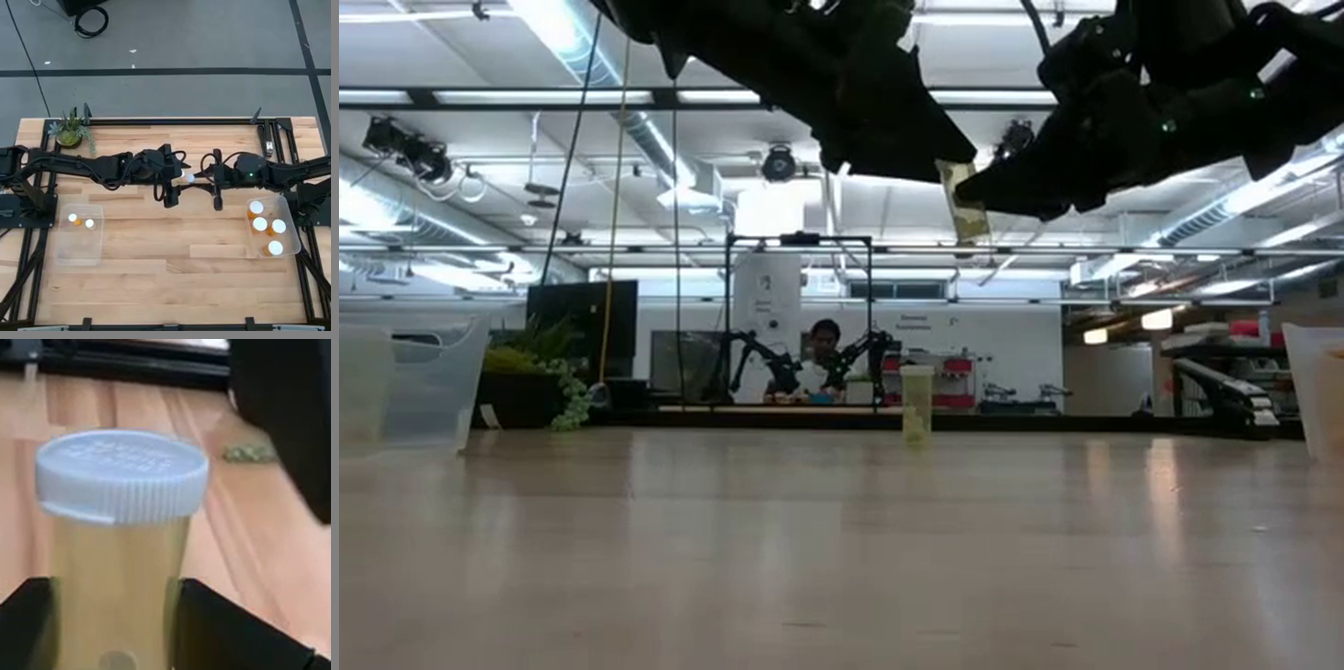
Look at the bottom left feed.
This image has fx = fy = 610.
Q: Next, the distance between the spot at pixel <38, 663> and the white cap at <122, 480>. Reply in plain English.
A: Just about 2.8cm.
Q: What is the depth value of the spot at pixel <109, 545>? Reply in plain English.
A: It's about 9.0cm away.
Q: Let me know the depth of the white cap at <122, 480>. Reply in plain English.
A: Its depth is about 8.6cm.
Q: At what distance from the camera does the spot at pixel <182, 607> appear? Reply in plain English.
A: 9.8cm from the camera.
Q: For my depth test, please say which of the spot at pixel <128, 379> and the spot at pixel <195, 485> is the farther object. Reply in plain English.
A: The more distant is the spot at pixel <128, 379>.
Q: How much distance separates the camera from the spot at pixel <38, 663>? Reply in plain English.
A: Approximately 7.7cm.
Q: What's the straight distance from the spot at pixel <128, 379> over to the spot at pixel <195, 485>? Reply in plain English.
A: I get 53.7cm.
